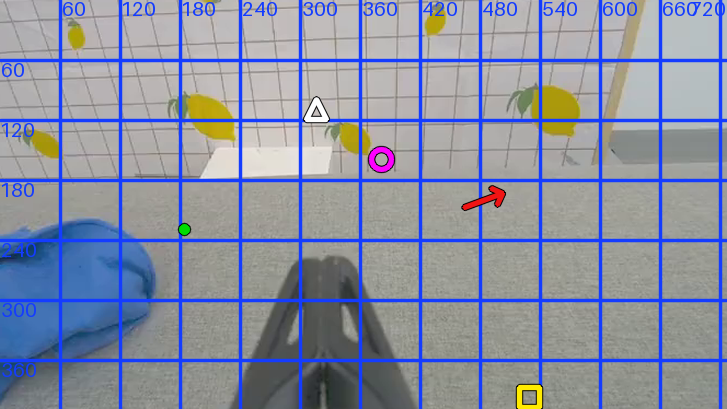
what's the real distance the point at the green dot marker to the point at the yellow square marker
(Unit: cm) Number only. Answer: 24.7
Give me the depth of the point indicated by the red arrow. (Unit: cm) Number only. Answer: 40.6
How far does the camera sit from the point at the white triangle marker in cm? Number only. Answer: 92.0
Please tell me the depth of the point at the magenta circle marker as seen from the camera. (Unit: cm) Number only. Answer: 96.5
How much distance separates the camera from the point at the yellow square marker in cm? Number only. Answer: 24.7
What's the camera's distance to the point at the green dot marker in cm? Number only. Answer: 36.9
